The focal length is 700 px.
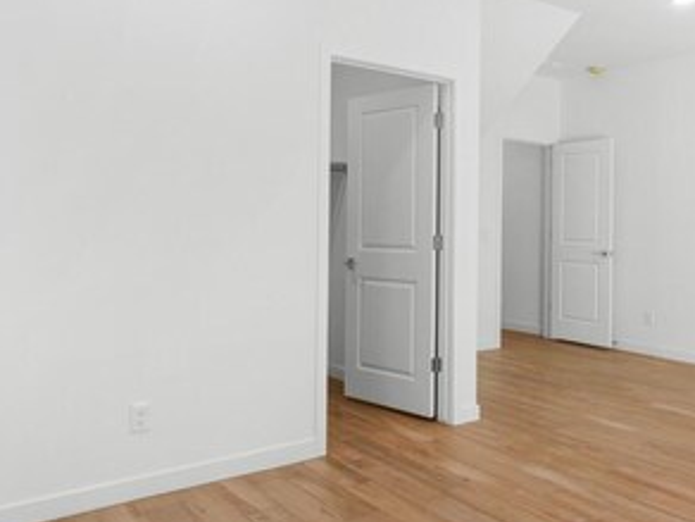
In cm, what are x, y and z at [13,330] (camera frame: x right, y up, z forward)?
(-127, -28, 302)

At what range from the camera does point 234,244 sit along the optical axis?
3473mm

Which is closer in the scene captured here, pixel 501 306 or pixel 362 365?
pixel 362 365

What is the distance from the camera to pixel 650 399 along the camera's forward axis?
473 centimetres

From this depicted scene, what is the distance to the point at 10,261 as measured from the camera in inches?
119

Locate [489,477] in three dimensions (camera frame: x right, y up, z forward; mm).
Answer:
(693, -1051, 3284)

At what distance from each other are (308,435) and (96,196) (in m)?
1.53

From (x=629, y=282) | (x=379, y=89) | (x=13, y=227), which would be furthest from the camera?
(x=629, y=282)

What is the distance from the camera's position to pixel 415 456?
3.65 m

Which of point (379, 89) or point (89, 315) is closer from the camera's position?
point (89, 315)

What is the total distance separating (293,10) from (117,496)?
7.88 feet

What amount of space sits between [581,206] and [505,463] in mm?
4258

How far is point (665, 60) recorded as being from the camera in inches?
245

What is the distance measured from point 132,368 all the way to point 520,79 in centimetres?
366

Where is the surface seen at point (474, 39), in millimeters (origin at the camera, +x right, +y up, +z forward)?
(797, 1353, 4250)

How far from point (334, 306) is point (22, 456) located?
3122 mm

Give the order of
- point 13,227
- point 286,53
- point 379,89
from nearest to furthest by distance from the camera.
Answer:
point 13,227, point 286,53, point 379,89

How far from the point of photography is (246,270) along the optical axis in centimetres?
351

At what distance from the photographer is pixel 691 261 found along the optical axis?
601 centimetres

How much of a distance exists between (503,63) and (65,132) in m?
3.22

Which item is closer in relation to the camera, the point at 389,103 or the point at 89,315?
the point at 89,315

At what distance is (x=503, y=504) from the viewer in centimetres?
295

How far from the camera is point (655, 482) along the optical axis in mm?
3118
